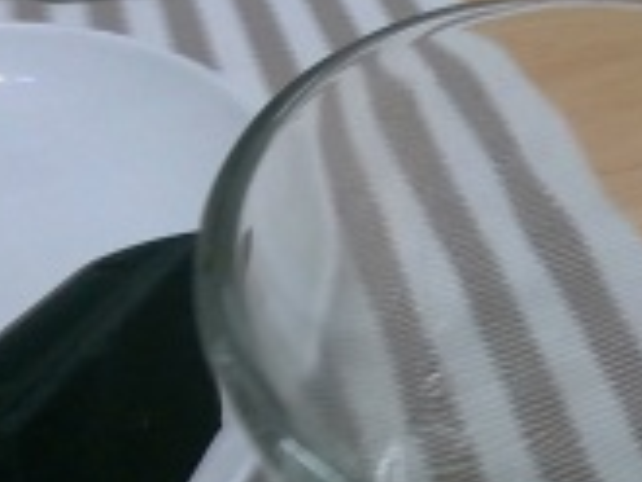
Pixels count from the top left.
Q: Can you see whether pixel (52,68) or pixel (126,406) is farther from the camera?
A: pixel (52,68)
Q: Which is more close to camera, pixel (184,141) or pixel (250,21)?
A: pixel (184,141)
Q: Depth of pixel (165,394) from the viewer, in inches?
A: 3.4 inches
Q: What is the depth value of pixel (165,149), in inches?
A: 9.2 inches
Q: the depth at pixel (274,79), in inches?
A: 10.4 inches
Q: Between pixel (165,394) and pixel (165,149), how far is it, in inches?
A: 6.1 inches
